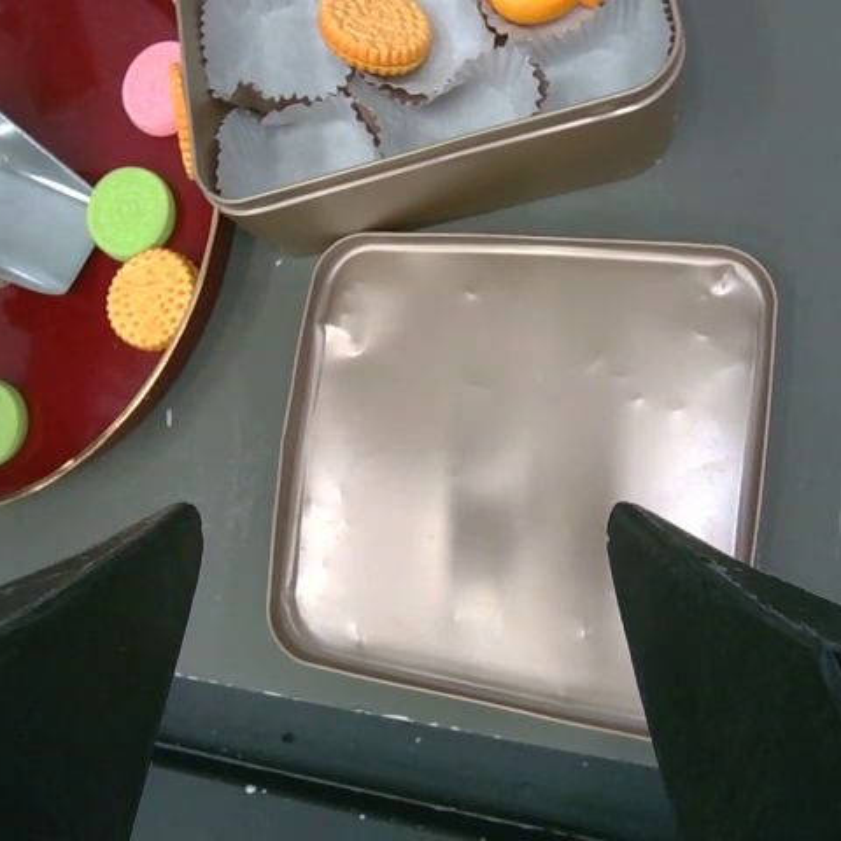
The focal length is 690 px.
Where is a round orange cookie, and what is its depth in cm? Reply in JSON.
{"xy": [153, 284], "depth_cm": 31.7}
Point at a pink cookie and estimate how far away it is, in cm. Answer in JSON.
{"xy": [146, 91], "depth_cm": 33.3}
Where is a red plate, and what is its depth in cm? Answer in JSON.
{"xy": [48, 60], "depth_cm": 36.1}
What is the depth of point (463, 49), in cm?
28.7
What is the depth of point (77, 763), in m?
0.094
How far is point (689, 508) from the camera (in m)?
0.261
